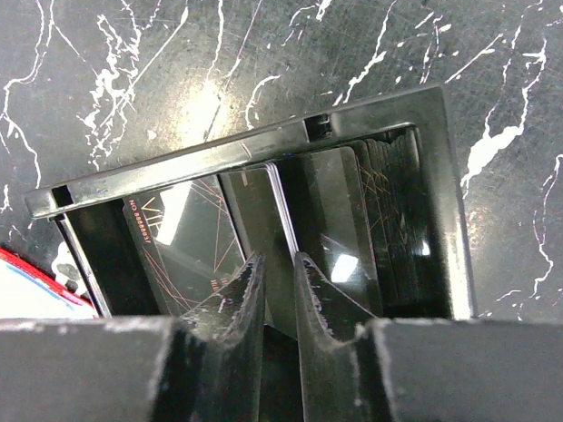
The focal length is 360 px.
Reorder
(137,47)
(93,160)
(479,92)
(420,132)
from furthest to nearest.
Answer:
(93,160) > (137,47) > (479,92) > (420,132)

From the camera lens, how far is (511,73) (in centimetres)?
15.5

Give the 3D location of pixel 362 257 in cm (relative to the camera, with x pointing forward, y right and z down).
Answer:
(17.1, 3.9, 2.2)

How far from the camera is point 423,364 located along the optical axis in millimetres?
31

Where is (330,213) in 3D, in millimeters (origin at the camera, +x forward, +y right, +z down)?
(167, 23, 1)

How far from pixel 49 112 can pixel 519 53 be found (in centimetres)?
23.8

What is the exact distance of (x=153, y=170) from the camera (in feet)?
0.431

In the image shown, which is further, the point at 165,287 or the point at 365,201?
the point at 165,287

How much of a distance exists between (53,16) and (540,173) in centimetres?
25.4

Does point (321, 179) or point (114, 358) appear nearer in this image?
point (114, 358)

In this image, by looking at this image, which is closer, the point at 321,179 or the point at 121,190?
the point at 121,190

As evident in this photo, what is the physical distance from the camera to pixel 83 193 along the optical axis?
0.461 feet

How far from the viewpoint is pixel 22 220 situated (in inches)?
8.78

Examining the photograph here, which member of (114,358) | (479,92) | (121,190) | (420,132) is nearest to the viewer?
(114,358)

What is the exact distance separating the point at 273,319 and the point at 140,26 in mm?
163

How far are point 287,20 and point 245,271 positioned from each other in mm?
119

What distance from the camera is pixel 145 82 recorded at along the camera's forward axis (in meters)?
0.185

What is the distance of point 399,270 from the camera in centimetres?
16.7

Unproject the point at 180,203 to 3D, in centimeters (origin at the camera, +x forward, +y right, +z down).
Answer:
(18.3, -5.2, -0.4)

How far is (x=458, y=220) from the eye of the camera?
0.116 metres

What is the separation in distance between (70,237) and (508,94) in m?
0.205

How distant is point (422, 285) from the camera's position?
0.147 metres

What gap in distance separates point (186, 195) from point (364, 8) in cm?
12.0
